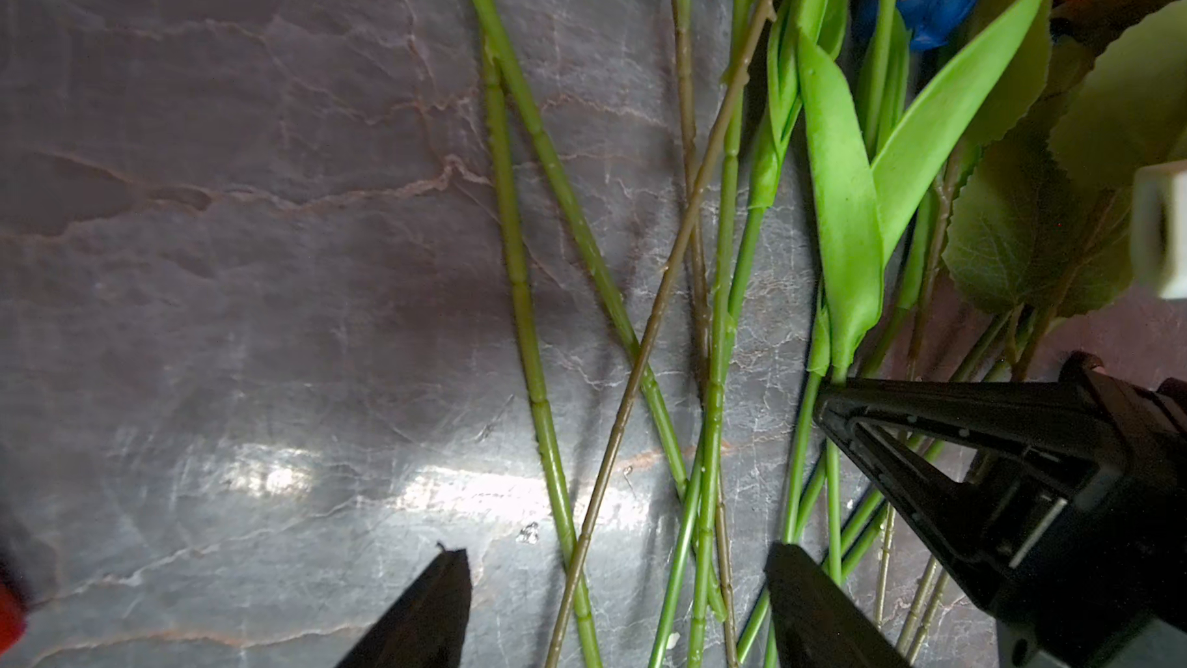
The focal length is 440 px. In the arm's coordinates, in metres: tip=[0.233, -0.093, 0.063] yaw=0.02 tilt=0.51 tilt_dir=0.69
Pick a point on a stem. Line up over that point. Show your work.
Stem: at (600, 484)
Going straight down, the gripper lands at: (556, 465)
Error right in the image ≈ 0.013 m
Error up in the image ≈ -0.006 m
Image right, in the arm's axes = (cos(yaw), sin(yaw)) = (cos(0.02), sin(0.02)) = (1.000, 0.020)
Image up, in the arm's axes = (-sin(yaw), cos(yaw)) = (-0.020, 1.000)
Move = error right × image right + error up × image up = 0.013 × (1.000, 0.020) + (-0.006) × (-0.020, 1.000) = (0.013, -0.006) m
New position = tip + move = (0.233, -0.093) + (0.013, -0.006) = (0.246, -0.099) m
Length of the move = √(0.013² + (-0.006)²) = 0.014 m
Lined up before the move (within 0.02 m)? 0.014 < 0.02, so yes
